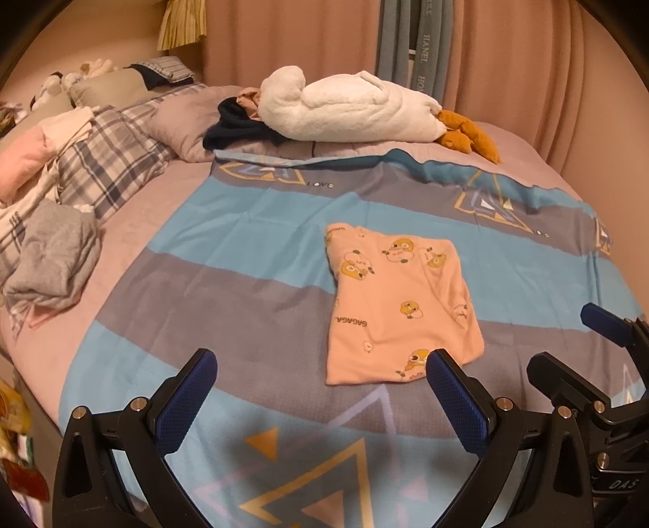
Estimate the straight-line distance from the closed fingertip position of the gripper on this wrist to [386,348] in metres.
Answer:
0.127

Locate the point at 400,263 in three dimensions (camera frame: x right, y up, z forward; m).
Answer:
(0.096, 0.018, 0.304)

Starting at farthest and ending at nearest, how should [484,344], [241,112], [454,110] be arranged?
[454,110], [241,112], [484,344]

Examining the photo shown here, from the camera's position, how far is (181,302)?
28.8cm

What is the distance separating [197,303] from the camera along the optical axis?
0.289 metres

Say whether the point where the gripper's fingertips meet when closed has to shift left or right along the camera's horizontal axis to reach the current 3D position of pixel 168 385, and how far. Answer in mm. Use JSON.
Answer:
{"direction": "left", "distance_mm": 57}

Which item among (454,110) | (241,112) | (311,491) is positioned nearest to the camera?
(311,491)

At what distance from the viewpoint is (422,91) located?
824 mm

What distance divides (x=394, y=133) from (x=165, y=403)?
0.636 m

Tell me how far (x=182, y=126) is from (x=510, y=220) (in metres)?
0.922

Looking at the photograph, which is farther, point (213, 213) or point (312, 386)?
point (213, 213)

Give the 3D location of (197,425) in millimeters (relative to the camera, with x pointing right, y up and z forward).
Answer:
(-124, -143, 188)

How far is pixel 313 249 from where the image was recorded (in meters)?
0.359

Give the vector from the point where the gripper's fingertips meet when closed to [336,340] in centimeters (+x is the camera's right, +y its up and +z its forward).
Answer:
(1.2, -2.7, 10.9)

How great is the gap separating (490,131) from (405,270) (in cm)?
99.7

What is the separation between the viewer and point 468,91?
0.725 m

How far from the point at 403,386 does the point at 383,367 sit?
0.111 ft

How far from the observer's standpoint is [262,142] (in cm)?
56.7

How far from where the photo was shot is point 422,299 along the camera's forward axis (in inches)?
10.51

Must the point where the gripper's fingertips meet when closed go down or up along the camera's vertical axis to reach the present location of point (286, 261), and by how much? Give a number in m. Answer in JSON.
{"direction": "up", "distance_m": 0.057}

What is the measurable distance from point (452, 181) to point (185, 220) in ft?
1.885

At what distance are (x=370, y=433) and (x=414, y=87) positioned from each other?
1.250 m

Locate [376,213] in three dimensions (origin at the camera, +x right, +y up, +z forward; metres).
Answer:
(0.092, 0.116, 0.427)

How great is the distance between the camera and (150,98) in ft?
1.942

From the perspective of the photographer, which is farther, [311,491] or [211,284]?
[211,284]

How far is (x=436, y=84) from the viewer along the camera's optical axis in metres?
0.759

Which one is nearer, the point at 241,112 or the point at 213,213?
the point at 213,213
